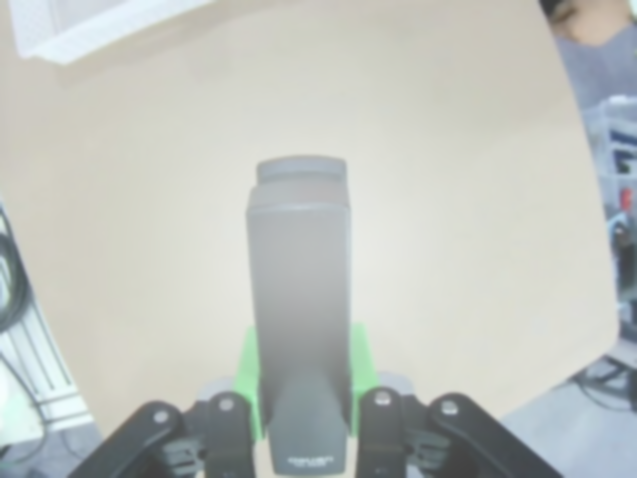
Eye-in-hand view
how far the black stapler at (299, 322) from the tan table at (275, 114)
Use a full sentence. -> From the black stapler at (299, 322) to the tan table at (275, 114) it is 28.9 cm.
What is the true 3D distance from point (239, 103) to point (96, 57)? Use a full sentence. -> From point (239, 103) to point (96, 57) it is 14.5 cm.
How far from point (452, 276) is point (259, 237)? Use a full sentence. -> Going straight from point (259, 237) to point (452, 276) covers 33.8 cm.
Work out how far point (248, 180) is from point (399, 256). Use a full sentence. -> distance from point (248, 180) to point (399, 256) is roughly 15.3 cm
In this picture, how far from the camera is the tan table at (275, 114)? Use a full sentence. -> Measured from the camera, the tan table at (275, 114) is 36.9 cm away.
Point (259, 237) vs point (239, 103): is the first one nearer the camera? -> Yes
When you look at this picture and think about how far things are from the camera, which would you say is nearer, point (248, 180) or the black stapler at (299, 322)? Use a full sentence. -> Between point (248, 180) and the black stapler at (299, 322), the one that comes first in depth is the black stapler at (299, 322).
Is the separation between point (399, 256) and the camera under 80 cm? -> Yes
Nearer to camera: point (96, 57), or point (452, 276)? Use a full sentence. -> For point (96, 57) versus point (452, 276), closer to the camera is point (96, 57).
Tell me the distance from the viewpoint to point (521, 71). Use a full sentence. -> The distance from the camera to point (521, 71) is 39.6 cm.
